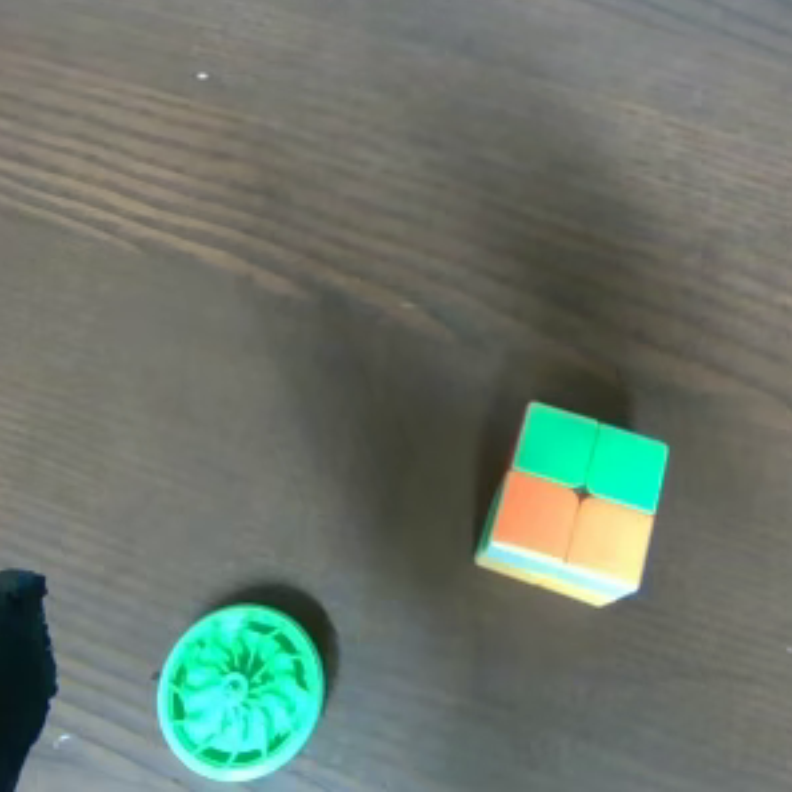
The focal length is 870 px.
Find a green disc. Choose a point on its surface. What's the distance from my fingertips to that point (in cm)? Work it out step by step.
Where the fingertips would meet: pixel (443, 619), depth ≈ 9.5 cm
Green disc: pixel (241, 689), depth ≈ 27.2 cm
Forward = object depth - fingertip depth = 27.2 - 9.5 = 17.7 cm
Right of the fingertips ≈ -6.6 cm
Down from the fingertips ≈ 8.5 cm
Straight-line distance = sqrt(forward^2 + right^2 + down^2) = sqrt(17.7^2 + (-6.6)^2 + 8.5^2) = 20.7 cm
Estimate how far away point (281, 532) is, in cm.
31.6
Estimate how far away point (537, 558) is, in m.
0.27
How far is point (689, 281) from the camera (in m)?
0.37
